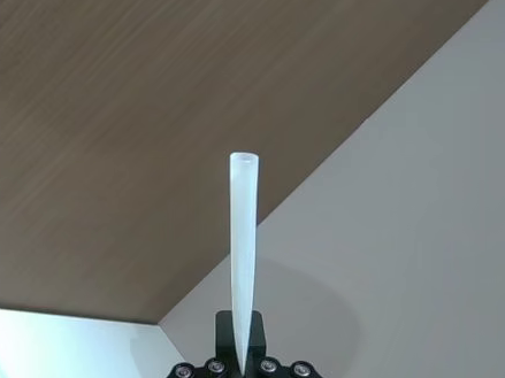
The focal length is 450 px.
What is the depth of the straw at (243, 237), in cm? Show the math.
Real span ≈ 7.5 cm
Endpoints: (243, 152), (243, 373)
Span in pixels = 373 − 152 = 221 px
Depth = focal length × real span / span in pixels = 450 × 7.5 / 221 = 15.3 cm
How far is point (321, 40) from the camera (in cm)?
48.9
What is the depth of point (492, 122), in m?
0.633
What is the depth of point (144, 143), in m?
0.437
